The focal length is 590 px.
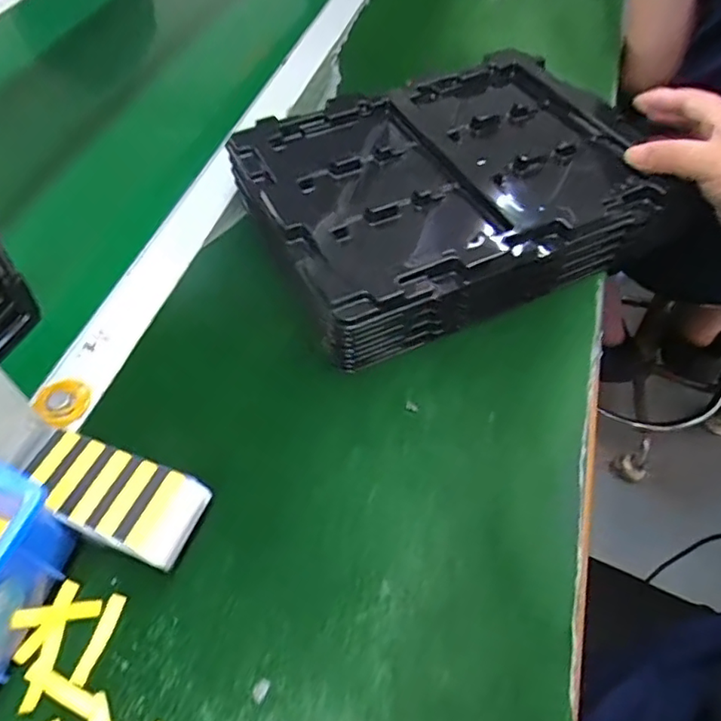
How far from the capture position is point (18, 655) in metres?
0.273

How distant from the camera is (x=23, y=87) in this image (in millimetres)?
1473

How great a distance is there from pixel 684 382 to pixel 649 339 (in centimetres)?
12.7

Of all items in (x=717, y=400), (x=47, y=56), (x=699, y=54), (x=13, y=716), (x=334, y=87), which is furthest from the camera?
(x=47, y=56)

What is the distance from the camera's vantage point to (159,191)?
1798 millimetres

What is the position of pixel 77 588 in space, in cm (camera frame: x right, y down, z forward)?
(-14.0, 11.3, 29.1)

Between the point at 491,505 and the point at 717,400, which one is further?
the point at 717,400

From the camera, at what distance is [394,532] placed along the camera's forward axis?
0.306 m

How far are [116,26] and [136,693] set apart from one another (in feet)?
5.107

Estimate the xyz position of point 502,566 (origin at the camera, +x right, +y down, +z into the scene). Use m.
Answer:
(0.071, 0.103, 0.295)

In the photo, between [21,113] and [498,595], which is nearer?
[498,595]

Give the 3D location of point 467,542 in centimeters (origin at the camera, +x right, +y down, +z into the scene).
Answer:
(5.5, 9.4, 30.2)

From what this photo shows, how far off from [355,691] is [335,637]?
2.4 centimetres

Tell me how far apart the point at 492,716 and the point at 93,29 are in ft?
5.410

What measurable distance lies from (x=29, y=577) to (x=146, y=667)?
0.069 metres

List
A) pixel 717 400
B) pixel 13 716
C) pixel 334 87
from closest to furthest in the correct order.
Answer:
pixel 13 716 → pixel 334 87 → pixel 717 400

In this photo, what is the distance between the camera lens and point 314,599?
0.286 metres

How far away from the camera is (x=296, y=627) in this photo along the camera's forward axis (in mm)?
280

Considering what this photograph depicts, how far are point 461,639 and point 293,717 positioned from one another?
8.3 centimetres

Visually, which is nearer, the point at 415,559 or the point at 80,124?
the point at 415,559

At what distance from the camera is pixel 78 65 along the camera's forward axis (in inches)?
58.17

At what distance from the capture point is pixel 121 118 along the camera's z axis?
1.617 metres

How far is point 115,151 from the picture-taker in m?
1.702
